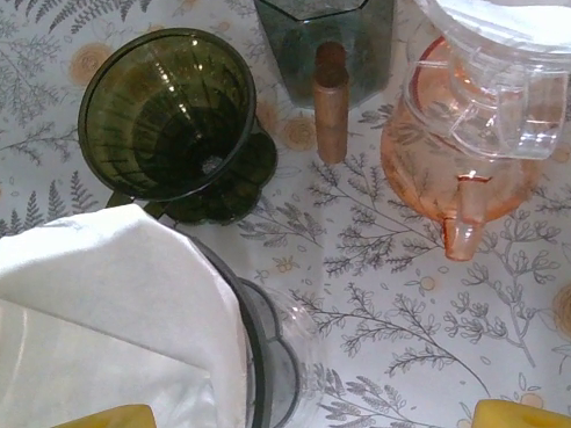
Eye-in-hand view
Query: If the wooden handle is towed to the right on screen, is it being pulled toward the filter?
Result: no
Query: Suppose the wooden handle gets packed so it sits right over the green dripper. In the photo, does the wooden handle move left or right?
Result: left
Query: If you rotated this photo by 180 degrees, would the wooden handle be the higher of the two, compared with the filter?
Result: no
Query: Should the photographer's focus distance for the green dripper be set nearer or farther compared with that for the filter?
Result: farther
